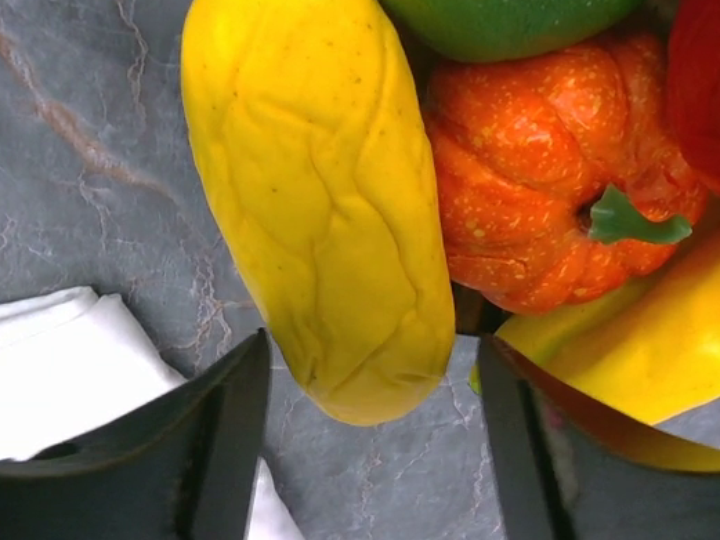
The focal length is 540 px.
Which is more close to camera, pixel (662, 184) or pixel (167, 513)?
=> Pixel (167, 513)
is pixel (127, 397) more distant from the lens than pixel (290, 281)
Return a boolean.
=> True
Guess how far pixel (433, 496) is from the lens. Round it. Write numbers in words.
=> Thirty-three centimetres
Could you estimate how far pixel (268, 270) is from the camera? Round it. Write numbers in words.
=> Twelve centimetres
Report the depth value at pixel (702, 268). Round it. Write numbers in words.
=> Thirteen centimetres
